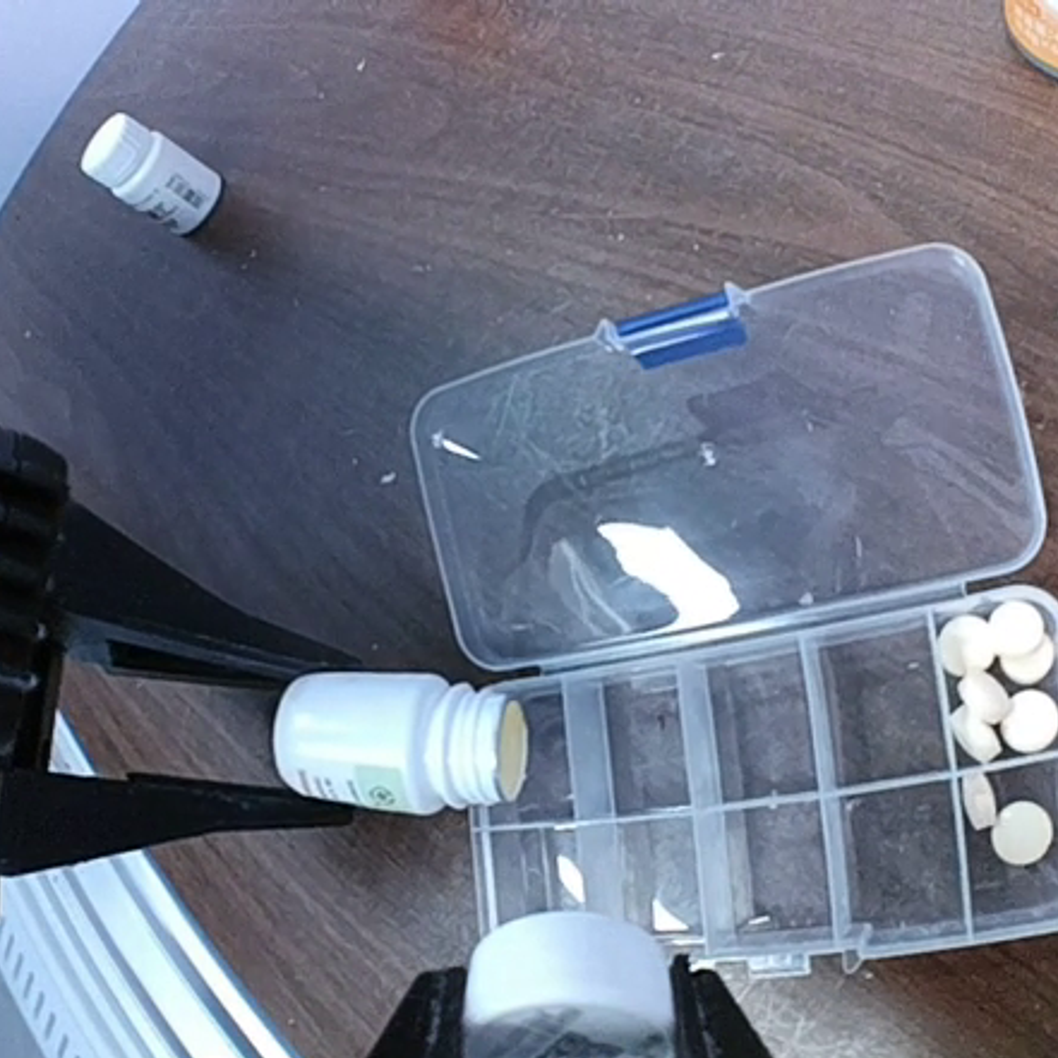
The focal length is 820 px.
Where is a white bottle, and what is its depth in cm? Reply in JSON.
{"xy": [387, 742], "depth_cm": 15.2}
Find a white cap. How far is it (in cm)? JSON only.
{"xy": [116, 154], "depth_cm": 26.5}
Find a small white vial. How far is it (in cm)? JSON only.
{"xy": [157, 178], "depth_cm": 28.2}
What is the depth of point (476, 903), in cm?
18.7
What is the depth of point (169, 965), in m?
0.228
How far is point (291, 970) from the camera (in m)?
0.207
